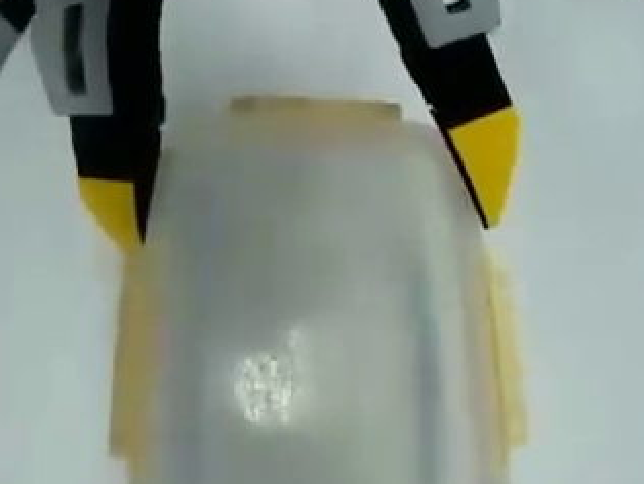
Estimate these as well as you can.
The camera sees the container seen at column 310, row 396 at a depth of 143 millimetres.
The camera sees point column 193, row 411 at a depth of 136 millimetres.
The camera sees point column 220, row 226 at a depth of 166 millimetres.
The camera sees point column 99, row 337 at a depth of 179 millimetres.
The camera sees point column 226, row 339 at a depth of 149 millimetres.
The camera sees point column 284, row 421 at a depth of 138 millimetres.
